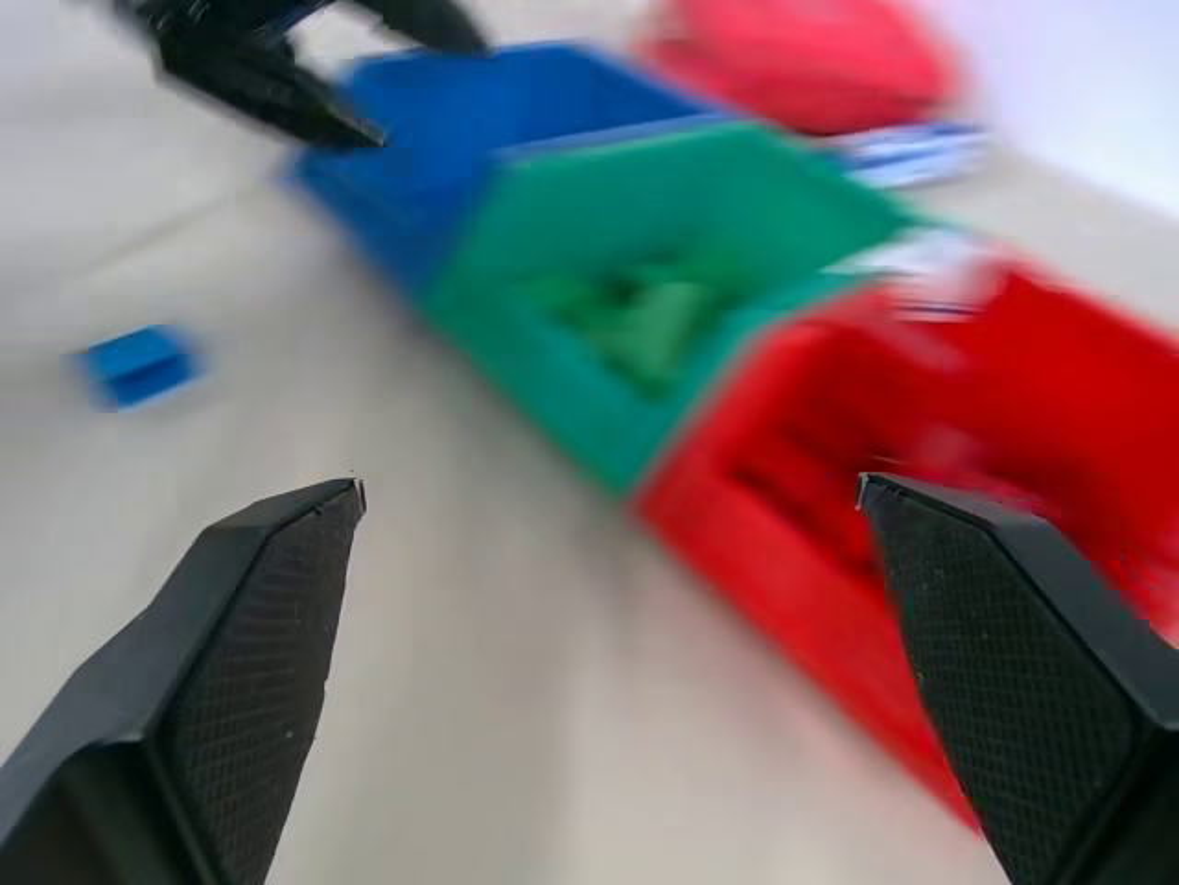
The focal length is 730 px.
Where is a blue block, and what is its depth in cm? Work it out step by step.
Pixel: (137, 367)
Endpoints: (127, 334), (152, 396)
Size in the image = √((152 - 127)² + (396 - 334)²) = 67 px
Actual size ≈ 2.3 cm
Depth = focal length · actual size / size in the image = 730 · 2.3 / 67 = 25.1 cm
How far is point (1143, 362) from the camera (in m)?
0.244
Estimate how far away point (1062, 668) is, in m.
0.063
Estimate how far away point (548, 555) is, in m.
0.235
